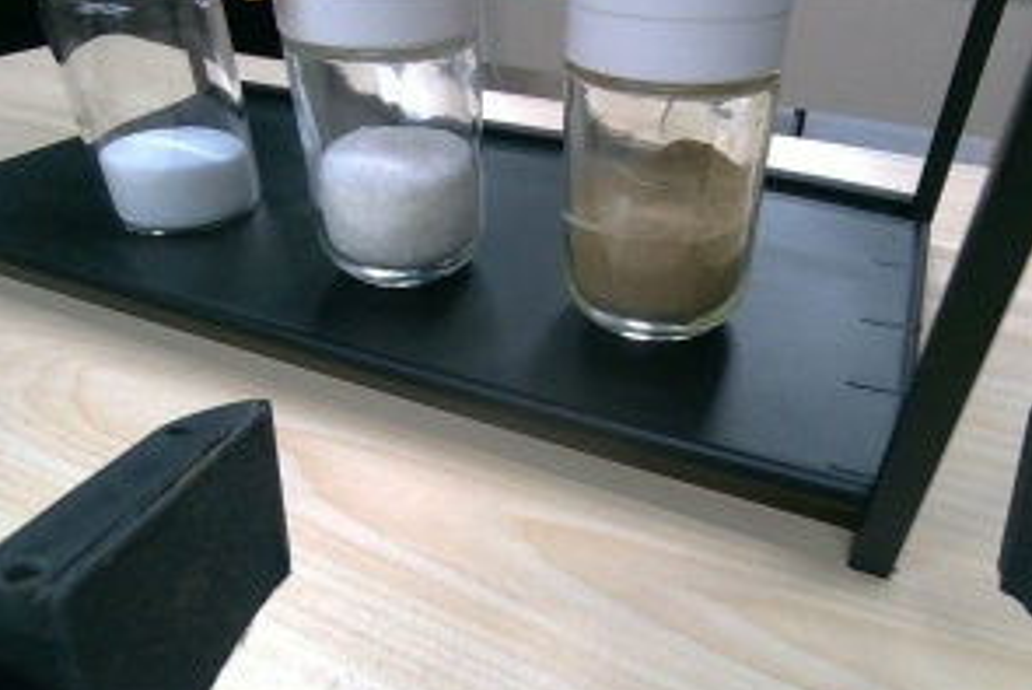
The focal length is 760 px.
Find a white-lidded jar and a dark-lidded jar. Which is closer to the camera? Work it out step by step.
White-lidded jar: pixel (386, 127), depth ≈ 22.8 cm
Dark-lidded jar: pixel (159, 103), depth ≈ 26.6 cm
Comparison: 22.8 < 26.6
Answer: white-lidded jar
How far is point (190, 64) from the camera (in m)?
0.27
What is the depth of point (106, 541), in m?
0.05
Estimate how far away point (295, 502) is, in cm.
19.7
